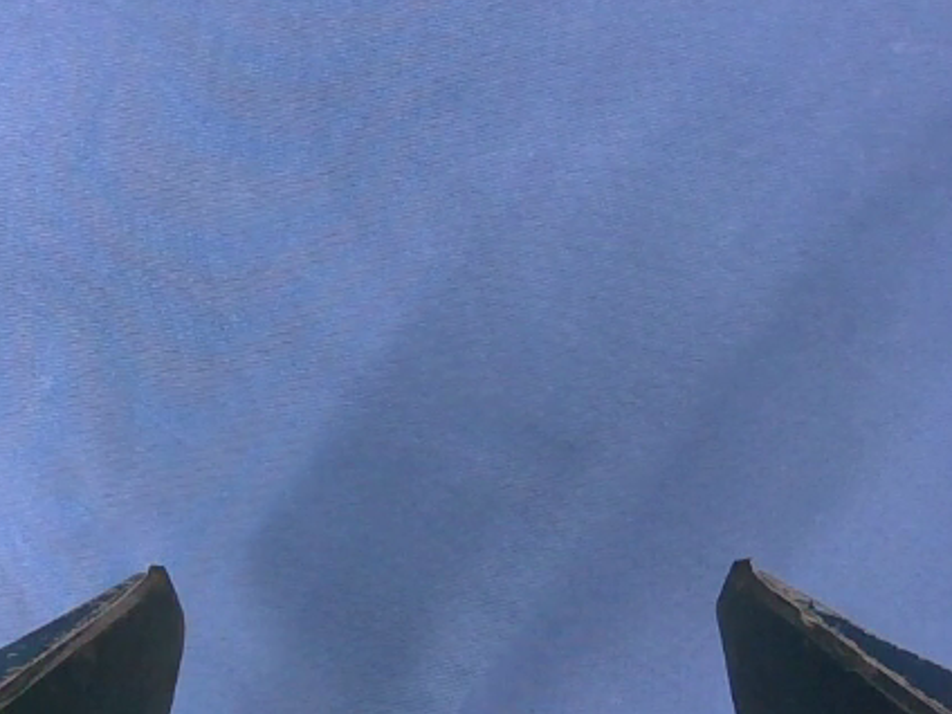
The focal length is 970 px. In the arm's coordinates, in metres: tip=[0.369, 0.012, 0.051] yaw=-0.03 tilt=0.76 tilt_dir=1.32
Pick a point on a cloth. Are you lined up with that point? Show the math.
Cloth: at (438, 288)
Where the gripper would land if lowered straight down: (407, 541)
Gap right in the image ≈ 0.007 m
Gap up in the image ≈ 0.048 m
Image right, in the arm's axes = (cos(yaw), sin(yaw)) = (cos(-0.03), sin(-0.03)) = (1.000, -0.030)
Image up, in the arm's axes = (-sin(yaw), cos(yaw)) = (0.030, 1.000)
Move = gap right × image right + gap up × image up = 0.007 × (1.000, -0.030) + 0.048 × (0.030, 1.000) = (0.008, 0.048) m
New position = tip + move = (0.369, 0.012) + (0.008, 0.048) = (0.377, 0.060) m
Distance to move = √(0.008² + 0.048²) = 0.049 m
Lined up (within 0.02 m)? 0.049 ≥ 0.02, so no
